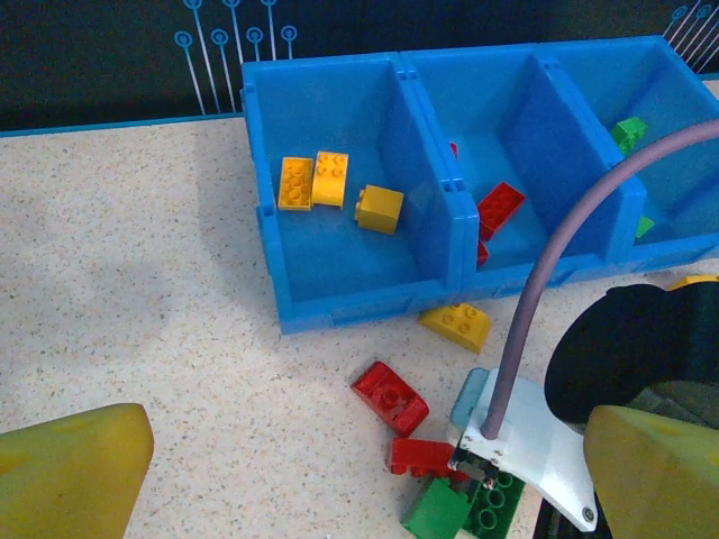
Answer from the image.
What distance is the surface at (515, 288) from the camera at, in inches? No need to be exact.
~16 in
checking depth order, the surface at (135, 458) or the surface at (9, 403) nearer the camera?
The surface at (135, 458)
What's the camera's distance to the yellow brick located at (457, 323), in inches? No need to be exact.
~16 in
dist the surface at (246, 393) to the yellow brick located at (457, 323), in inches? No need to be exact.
~8 in
